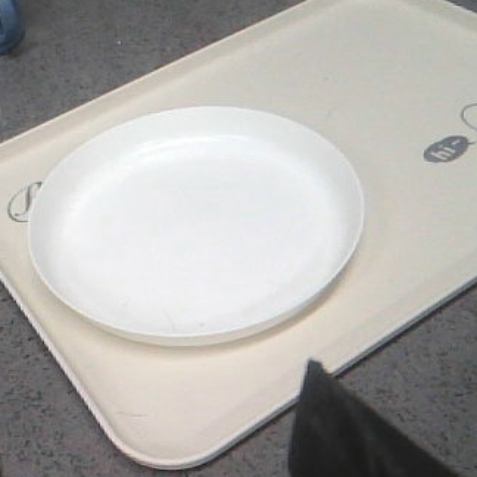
The estimated width of the white plate is 17.9 centimetres.
